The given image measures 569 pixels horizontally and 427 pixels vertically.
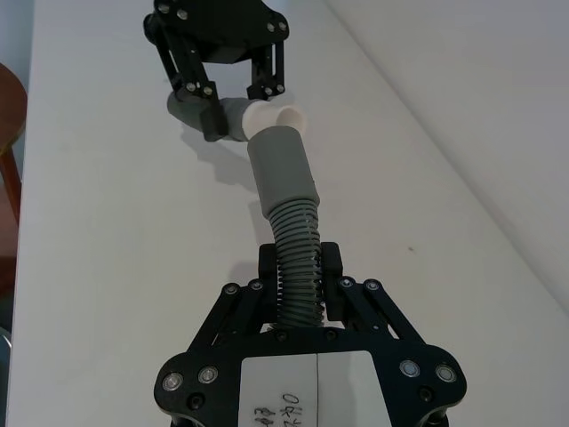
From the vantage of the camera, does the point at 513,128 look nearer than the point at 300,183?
No

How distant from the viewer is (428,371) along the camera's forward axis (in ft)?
0.340

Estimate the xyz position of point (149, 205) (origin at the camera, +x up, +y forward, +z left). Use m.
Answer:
(0.007, 0.299, 0.117)

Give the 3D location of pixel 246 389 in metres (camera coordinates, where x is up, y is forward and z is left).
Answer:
(-0.049, 0.098, 0.011)

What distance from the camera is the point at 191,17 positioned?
19.3 cm

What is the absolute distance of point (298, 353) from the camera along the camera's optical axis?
10.9 cm

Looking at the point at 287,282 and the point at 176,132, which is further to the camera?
the point at 176,132

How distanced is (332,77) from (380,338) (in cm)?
43.5

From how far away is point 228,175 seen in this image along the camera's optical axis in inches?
13.34

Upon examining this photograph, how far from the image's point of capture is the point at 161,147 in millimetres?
339

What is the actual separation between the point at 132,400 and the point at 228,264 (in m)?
0.115

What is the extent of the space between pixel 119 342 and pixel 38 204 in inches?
5.31

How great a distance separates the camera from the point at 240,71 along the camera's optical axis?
444 millimetres

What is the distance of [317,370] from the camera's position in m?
0.103

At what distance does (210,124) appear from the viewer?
19.7 cm

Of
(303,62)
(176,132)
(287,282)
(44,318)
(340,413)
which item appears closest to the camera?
(340,413)

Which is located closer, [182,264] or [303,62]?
[182,264]

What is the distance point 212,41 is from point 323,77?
0.305m

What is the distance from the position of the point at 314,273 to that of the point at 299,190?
1.58 inches

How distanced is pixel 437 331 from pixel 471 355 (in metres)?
0.033

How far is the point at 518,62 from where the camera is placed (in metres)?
0.377

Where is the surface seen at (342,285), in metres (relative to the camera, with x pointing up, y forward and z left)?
(-0.031, 0.151, -0.024)

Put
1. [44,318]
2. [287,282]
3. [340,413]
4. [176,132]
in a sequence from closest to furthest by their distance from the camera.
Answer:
[340,413] < [287,282] < [44,318] < [176,132]
